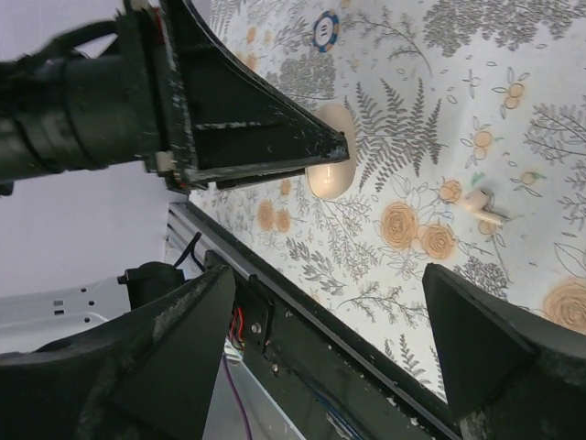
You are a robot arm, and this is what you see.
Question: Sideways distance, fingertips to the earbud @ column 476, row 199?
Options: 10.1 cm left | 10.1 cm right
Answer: 10.1 cm right

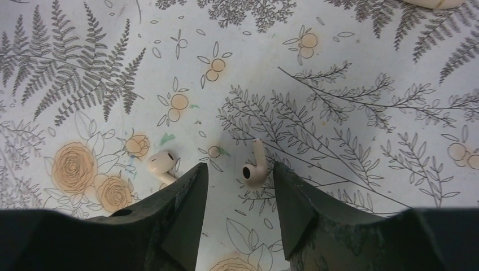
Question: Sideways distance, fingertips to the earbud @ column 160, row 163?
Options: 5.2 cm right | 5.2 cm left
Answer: 5.2 cm left

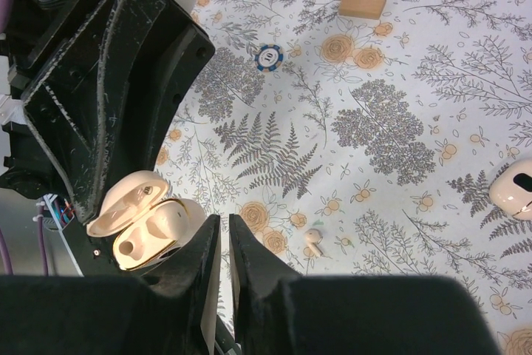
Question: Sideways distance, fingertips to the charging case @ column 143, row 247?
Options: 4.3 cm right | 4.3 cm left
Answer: 4.3 cm left

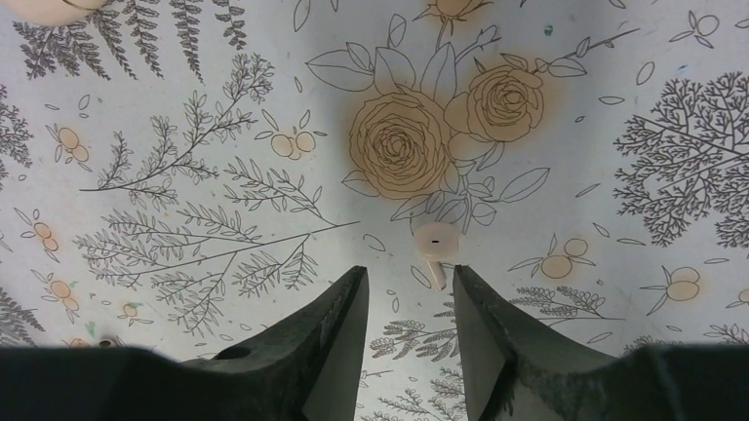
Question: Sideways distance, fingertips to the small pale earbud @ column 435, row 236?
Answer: 1.0 cm right

